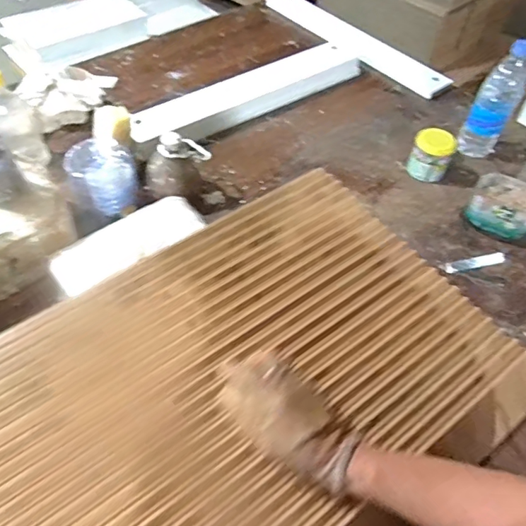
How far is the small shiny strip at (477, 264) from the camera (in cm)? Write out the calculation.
Edges: (442, 269), (505, 256)
True span: about 10.1 cm
Span in pixels = sqrt((505 - 442)^2 + (269 - 256)^2) = 64 px
Focal length: about 470 px
Depth = focal length * true span / span in pixels = 470 * 10.1 / 64 = 74.2 cm
